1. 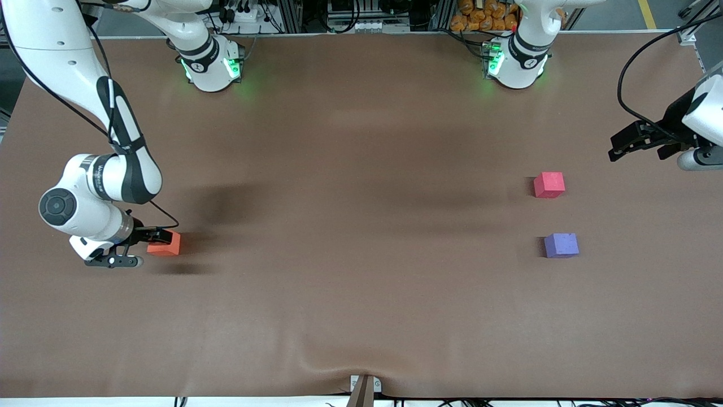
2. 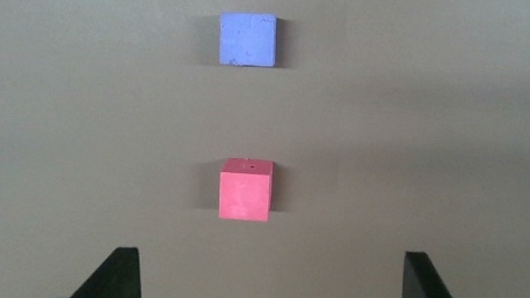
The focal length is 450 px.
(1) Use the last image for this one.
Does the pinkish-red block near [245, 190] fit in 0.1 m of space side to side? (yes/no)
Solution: Yes.
